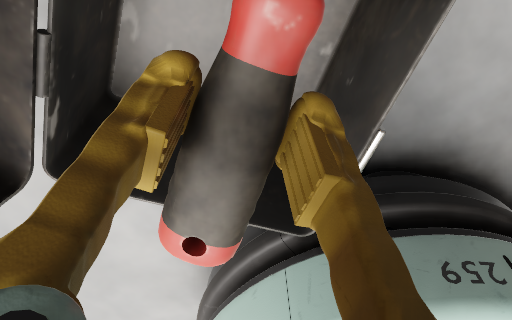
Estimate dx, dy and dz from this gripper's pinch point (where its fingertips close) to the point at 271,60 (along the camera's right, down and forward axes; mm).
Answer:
(10, -11, -27)

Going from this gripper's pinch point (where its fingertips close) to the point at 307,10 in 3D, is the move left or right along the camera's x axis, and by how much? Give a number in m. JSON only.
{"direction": "right", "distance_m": 0.019}

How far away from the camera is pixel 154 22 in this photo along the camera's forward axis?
0.328 metres

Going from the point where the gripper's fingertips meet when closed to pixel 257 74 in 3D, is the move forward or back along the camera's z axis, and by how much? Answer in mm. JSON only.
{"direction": "back", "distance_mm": 25}

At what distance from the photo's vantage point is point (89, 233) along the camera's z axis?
0.235 feet

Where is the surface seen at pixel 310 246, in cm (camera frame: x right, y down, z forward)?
(5.1, 8.1, 36.5)

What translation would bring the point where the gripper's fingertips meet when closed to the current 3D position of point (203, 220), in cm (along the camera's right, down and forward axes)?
(-1.2, 3.7, -0.3)

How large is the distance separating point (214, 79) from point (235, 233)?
0.180 ft

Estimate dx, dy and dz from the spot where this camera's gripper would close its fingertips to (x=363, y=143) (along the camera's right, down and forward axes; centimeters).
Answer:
(7.9, 0.6, 13.0)

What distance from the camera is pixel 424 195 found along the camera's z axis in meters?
0.351

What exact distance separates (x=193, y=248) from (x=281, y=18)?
8.6 centimetres

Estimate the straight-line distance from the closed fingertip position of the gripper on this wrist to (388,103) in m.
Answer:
0.144

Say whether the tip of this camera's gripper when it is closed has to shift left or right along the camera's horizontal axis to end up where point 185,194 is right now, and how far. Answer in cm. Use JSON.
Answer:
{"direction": "left", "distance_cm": 1.8}

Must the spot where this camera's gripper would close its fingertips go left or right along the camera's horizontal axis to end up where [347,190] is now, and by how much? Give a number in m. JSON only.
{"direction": "right", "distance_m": 0.030}

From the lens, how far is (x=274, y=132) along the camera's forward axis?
11.8 centimetres

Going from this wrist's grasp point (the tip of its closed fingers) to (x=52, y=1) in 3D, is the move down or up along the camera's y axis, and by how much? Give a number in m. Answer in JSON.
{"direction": "up", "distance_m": 0.067}

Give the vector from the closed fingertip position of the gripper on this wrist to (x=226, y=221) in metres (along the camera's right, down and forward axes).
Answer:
(-0.005, 0.038, -0.004)

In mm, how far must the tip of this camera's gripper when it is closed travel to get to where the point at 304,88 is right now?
243

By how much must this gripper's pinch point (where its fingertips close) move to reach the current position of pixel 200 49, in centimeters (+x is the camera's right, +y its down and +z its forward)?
(-4.4, -8.1, 20.8)

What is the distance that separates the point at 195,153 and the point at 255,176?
0.066ft
